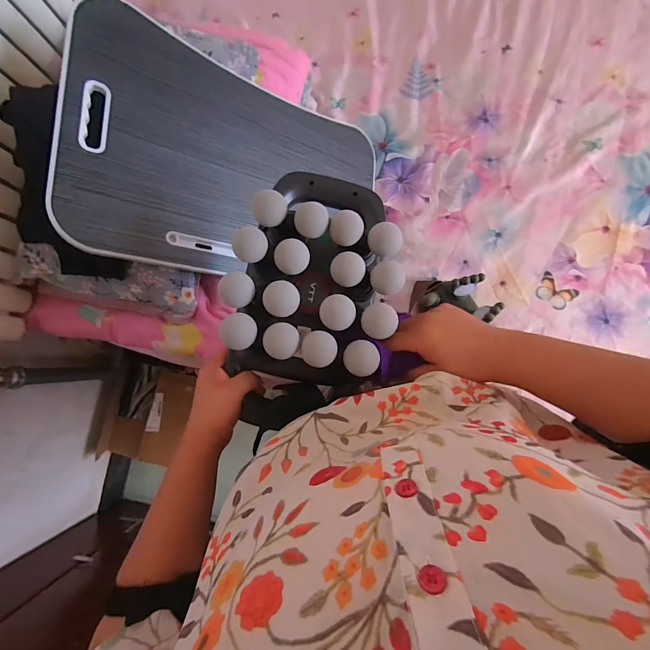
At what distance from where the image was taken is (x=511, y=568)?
0.483 ft

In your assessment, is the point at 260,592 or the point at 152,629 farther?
the point at 152,629

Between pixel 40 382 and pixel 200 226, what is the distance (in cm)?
63.1

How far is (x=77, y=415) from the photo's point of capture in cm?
97.7

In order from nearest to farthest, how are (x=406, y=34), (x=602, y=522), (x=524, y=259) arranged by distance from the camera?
(x=602, y=522)
(x=524, y=259)
(x=406, y=34)

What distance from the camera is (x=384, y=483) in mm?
195

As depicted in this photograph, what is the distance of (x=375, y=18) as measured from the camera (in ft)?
2.802

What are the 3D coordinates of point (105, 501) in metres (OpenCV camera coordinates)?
(-0.761, 0.612, 1.161)

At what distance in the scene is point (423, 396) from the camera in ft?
0.998

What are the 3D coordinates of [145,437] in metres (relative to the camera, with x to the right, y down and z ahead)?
(-0.600, 0.375, 1.119)

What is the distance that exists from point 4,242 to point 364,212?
686 mm

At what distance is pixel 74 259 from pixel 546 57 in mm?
1079

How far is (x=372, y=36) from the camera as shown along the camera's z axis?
33.39 inches

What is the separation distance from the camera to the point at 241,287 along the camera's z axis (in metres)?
0.318

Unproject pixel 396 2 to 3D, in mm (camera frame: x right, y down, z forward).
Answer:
(178, -808, 851)

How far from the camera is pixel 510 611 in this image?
13.5 cm

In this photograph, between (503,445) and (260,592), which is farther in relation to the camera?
(503,445)

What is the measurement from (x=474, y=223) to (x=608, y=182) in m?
0.289

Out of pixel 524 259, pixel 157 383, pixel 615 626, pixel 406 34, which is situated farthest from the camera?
pixel 157 383

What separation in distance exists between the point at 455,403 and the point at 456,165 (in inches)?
27.19

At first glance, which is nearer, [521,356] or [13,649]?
[521,356]

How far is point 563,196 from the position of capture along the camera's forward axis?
0.763 metres

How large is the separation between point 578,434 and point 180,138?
2.209 feet
